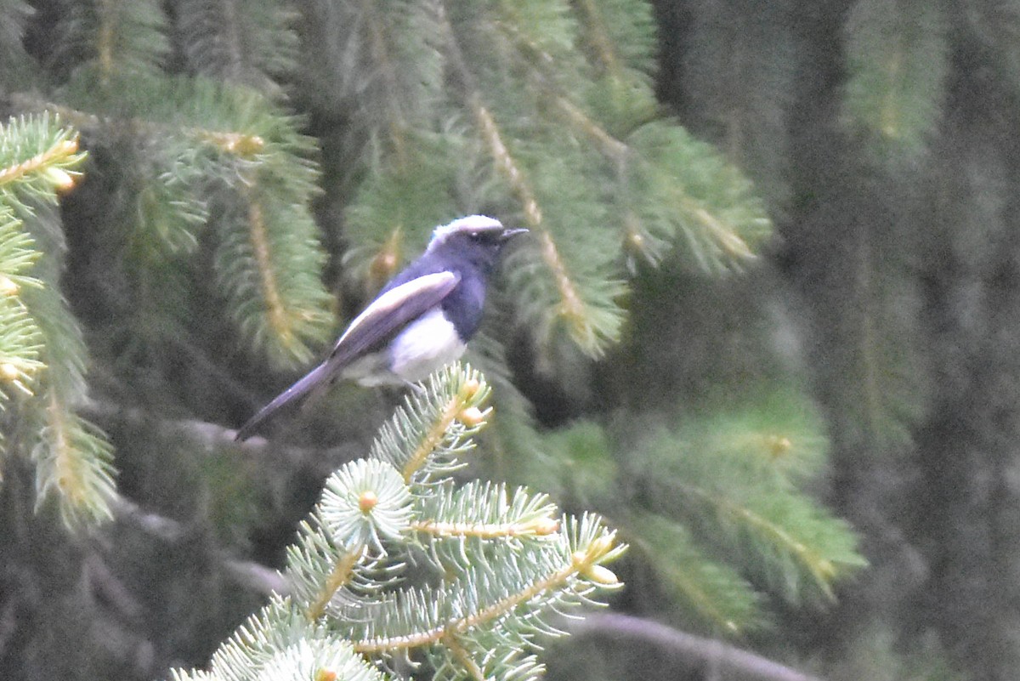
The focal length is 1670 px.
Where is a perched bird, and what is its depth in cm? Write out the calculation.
Pixel: (412, 315)
Edges: (236, 439), (526, 229)
Size in the image = √((526 - 236)² + (439 - 229)²) = 358 px
True size ≈ 12.5 cm
Distance from the camera = focal length × true size / size in the image = 1670 × 12.5 / 358 = 58.3 cm
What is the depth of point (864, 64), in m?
0.529
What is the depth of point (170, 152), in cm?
45.6
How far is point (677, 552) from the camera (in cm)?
53.3
